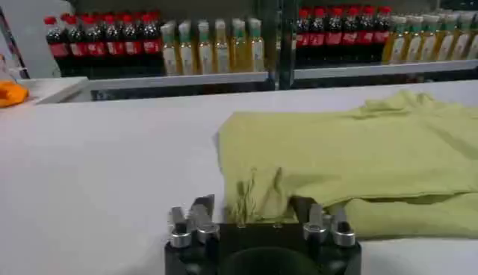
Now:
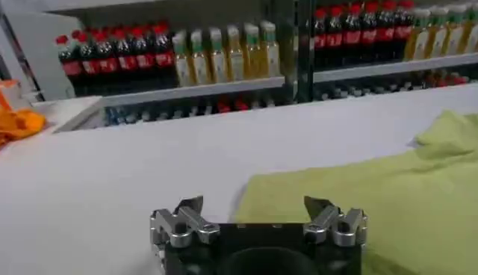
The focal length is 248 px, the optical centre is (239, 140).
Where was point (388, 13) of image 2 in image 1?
[368, 18]
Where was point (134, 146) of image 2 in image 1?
[111, 117]
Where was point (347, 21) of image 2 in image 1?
[330, 22]
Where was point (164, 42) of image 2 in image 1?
[152, 30]
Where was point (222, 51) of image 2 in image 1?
[209, 43]
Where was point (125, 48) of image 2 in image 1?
[114, 34]
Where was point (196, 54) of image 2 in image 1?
[184, 45]
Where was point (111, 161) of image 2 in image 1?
[88, 127]
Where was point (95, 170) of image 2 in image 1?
[71, 134]
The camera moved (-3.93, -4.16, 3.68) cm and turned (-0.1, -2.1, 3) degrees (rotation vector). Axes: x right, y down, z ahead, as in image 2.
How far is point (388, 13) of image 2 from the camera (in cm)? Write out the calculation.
Same point in image 1: (368, 18)
Lens distortion: small
With the camera's turn undone = (368, 18) rotated by (0.1, 2.1, -3) degrees = (373, 8)
Disparity in x = 373 − 388 = -15 px
Pixels from centre = 373 − 239 = 134 px
Depth = (focal length × move right − pixels from centre × move ahead) ÷ disparity = (248 × (-3.93) − 134 × 3.68) ÷ (-15) = (-974.64 − 493.12) ÷ (-15) = -1467.76 ÷ (-15) = 97.9 cm
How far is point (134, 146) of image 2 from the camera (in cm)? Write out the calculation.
Same point in image 1: (111, 117)
Lens distortion: small
With the camera's turn undone = (111, 117) rotated by (0.1, 2.1, -3) degrees = (121, 123)
Disparity in y = 123 − 146 = -23 px
Pixels from centre = 123 − 140 = -17 px
Depth = (focal length × move down − pixels from centre × move ahead) ÷ disparity = (248 × (-4.16) − (-17) × 3.68) ÷ (-23) = (-1031.68 − (-62.56)) ÷ (-23) = -969.12 ÷ (-23) = 42.1 cm
